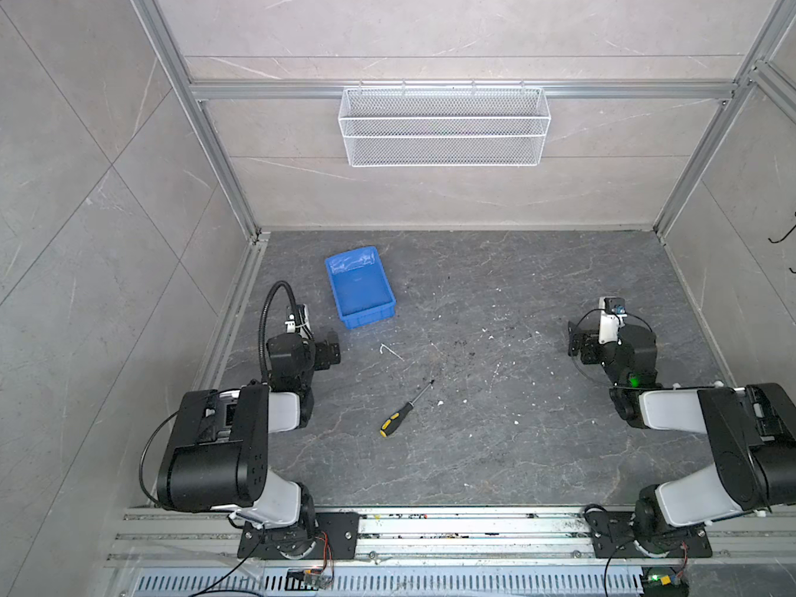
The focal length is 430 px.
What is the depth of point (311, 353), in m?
0.846
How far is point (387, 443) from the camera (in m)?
0.854
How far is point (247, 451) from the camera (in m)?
0.456
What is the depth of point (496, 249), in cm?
119.8
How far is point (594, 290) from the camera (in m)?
1.104
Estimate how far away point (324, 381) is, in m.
0.939
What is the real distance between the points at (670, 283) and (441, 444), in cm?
72.5
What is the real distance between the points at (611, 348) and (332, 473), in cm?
58.5
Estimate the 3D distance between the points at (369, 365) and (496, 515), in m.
0.395
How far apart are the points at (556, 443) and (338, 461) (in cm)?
43.2
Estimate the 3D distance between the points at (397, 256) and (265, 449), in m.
0.723
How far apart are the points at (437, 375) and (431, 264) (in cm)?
32.2
